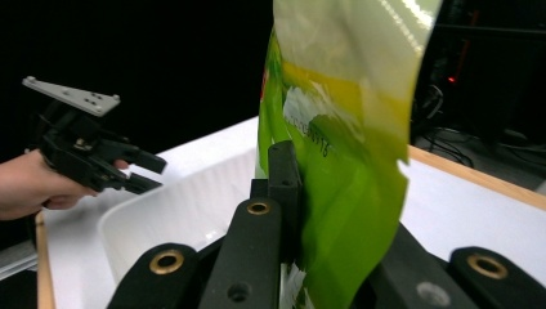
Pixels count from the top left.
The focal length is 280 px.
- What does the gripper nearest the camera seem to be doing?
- Picking up or moving a bag
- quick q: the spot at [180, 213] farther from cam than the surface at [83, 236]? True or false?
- False
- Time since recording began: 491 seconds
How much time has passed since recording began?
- 491 seconds have passed since recording began.
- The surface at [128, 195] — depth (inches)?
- 17.4 inches
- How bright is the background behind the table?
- Very dark, almost black
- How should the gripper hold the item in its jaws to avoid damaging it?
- Gently, without crushing or tearing it
